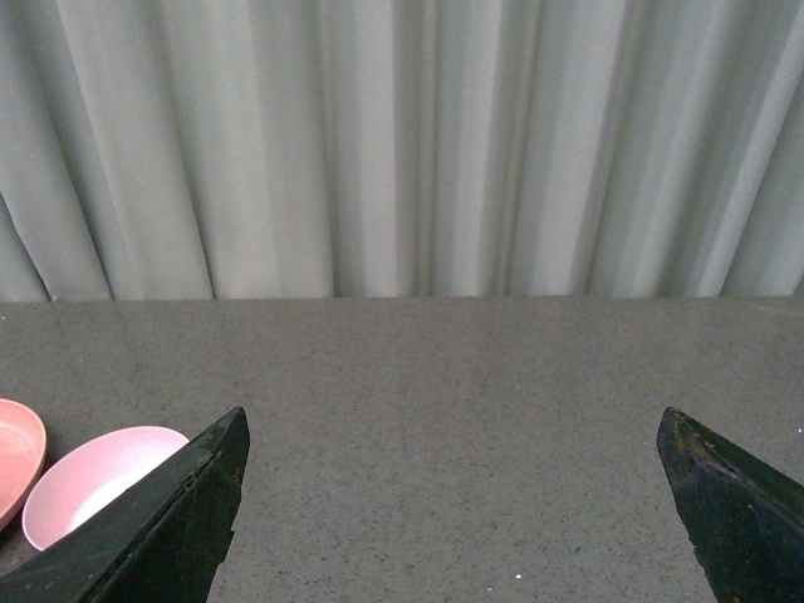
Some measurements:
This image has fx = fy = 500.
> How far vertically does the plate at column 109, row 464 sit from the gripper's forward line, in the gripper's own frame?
Down 0.259 meters.
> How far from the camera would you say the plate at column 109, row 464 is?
About 0.424 meters.
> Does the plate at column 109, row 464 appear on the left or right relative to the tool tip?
Left.
